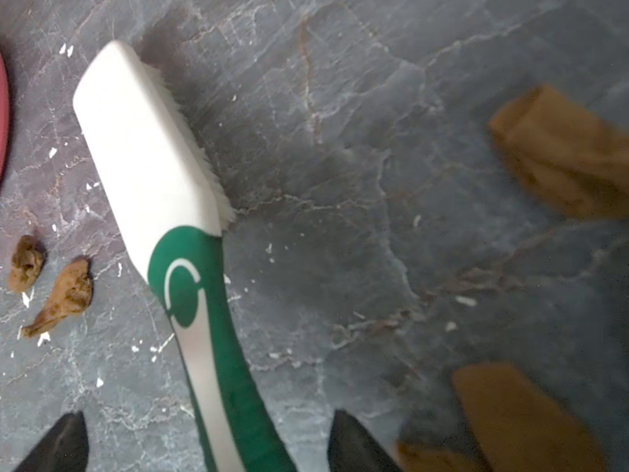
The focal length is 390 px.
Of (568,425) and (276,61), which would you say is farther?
(276,61)

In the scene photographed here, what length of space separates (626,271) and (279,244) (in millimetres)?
82

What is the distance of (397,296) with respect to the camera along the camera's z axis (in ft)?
0.394

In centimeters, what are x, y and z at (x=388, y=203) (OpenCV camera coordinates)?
(2.0, -0.9, 12.2)

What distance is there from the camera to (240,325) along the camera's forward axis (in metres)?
0.137

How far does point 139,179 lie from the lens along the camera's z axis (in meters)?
0.120

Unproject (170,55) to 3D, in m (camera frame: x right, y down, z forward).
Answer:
(-0.062, -0.073, 0.155)

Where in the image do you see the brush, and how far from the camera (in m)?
[152,143], 0.118 m

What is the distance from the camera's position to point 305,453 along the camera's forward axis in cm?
12.7

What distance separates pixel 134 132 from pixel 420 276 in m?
0.098

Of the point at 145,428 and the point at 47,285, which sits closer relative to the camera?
the point at 145,428

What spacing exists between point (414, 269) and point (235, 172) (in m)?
0.067

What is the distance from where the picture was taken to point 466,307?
11.4 cm

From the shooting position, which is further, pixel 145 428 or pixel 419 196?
pixel 145 428

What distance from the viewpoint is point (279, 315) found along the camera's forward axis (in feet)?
0.434

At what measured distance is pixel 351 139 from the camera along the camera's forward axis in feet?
0.415

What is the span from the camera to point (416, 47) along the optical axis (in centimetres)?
12.1

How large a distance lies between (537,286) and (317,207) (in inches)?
2.24
